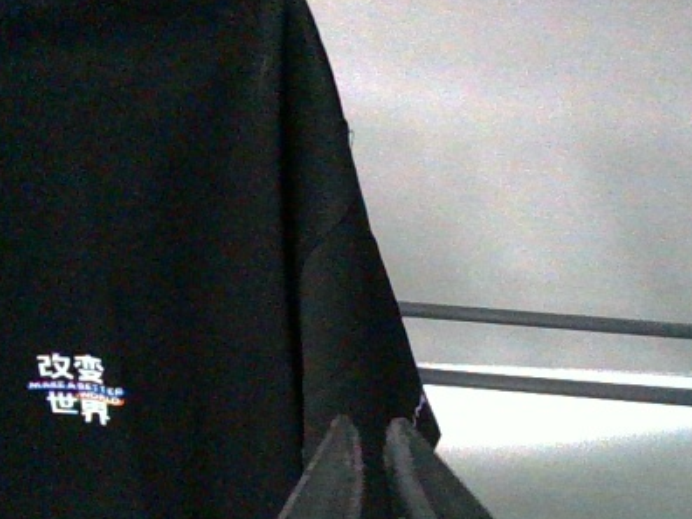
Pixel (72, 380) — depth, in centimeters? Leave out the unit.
32.0

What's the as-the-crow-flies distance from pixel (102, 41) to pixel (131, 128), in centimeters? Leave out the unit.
3.4

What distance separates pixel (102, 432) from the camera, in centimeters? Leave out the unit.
33.1

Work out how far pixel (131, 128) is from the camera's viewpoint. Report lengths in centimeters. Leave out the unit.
27.7

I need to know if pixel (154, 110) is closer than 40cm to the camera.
Yes

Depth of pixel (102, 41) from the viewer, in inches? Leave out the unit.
10.5

